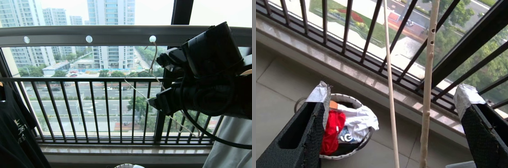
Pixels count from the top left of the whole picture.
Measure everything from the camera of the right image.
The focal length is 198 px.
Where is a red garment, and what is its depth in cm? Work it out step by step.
Position in the image: (331, 131)
Endpoints: (328, 155), (338, 111)
Size in the image = √((338 − 328)² + (155 − 111)²) = 45 px
Real size ≈ 21.7 cm
Distance = focal length × real size ÷ size in the image = 198 × 21.7 ÷ 45 = 95.5 cm
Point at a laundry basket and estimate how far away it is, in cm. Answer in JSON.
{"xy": [339, 157], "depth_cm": 95.5}
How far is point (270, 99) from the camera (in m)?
1.322
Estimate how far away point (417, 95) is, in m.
1.229
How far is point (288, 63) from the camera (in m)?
1.418
